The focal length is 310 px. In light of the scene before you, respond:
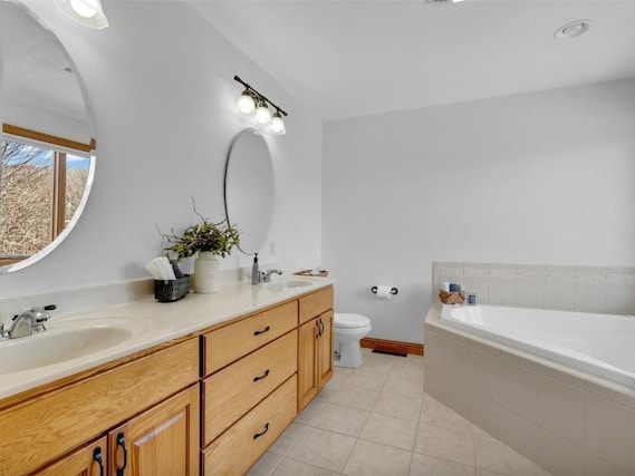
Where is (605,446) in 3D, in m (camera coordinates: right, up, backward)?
(1.27, -0.92, -1.37)

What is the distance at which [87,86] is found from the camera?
127 cm

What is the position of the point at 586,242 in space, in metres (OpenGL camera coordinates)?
(2.25, -0.04, -2.59)

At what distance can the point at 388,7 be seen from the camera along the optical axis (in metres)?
1.74

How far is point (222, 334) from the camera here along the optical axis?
1210 mm

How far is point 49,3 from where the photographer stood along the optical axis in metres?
1.14

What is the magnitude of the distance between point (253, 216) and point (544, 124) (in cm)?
261

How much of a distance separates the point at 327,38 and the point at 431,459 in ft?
8.31

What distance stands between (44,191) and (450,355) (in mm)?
2364

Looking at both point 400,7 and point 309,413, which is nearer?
point 400,7

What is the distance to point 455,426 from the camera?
1922mm

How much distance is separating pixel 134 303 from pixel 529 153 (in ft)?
10.4

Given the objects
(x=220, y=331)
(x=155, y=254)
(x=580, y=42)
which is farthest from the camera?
(x=580, y=42)

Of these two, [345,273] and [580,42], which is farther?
[345,273]

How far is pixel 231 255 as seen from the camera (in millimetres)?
2078

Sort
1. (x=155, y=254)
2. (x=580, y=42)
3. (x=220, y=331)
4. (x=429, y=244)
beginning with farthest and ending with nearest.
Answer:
(x=429, y=244) > (x=580, y=42) > (x=155, y=254) > (x=220, y=331)

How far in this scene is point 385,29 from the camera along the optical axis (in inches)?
75.9

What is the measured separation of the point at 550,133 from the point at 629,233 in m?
1.02

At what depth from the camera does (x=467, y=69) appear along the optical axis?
2382 mm

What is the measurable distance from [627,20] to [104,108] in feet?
9.38

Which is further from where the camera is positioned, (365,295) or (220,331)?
(365,295)

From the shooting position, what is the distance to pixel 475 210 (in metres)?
2.91

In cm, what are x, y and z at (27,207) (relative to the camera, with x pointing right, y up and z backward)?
(-100, 10, -109)
